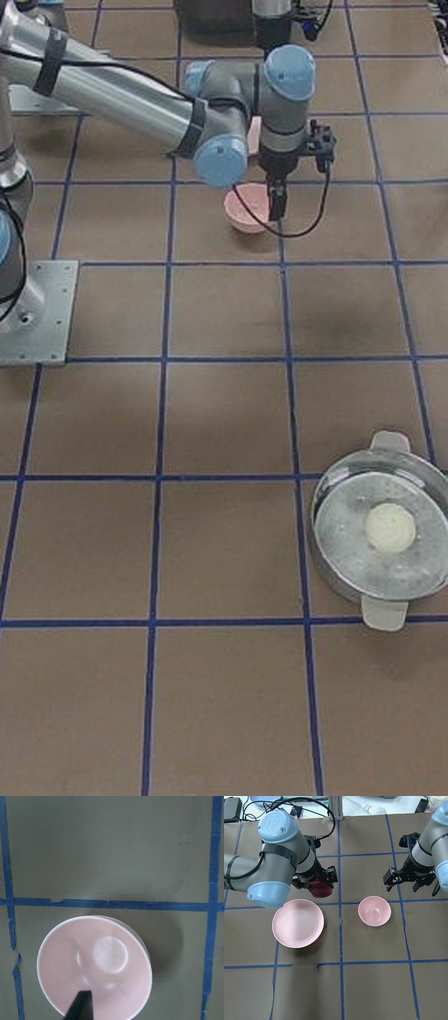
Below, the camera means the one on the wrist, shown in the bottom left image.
Would the gripper have to move left or right to meet the bowl at <94, 971>?
Answer:
left
By how much should the gripper move forward to bring its tips level with the bowl at <94, 971> (millimetres)? Digits only.
Answer:
133
